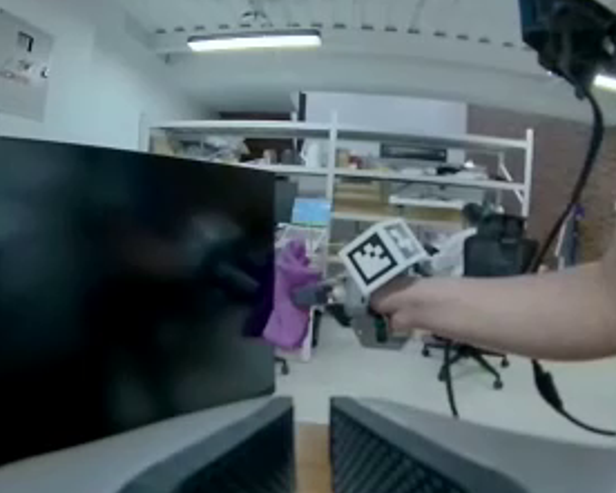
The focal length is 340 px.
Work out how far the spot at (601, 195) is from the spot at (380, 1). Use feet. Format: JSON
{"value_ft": 11.1}

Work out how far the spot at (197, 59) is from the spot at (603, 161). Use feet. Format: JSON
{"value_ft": 16.1}

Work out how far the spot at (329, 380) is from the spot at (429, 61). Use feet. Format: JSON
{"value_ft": 10.1}

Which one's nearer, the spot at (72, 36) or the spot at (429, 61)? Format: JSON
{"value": "spot at (72, 36)"}

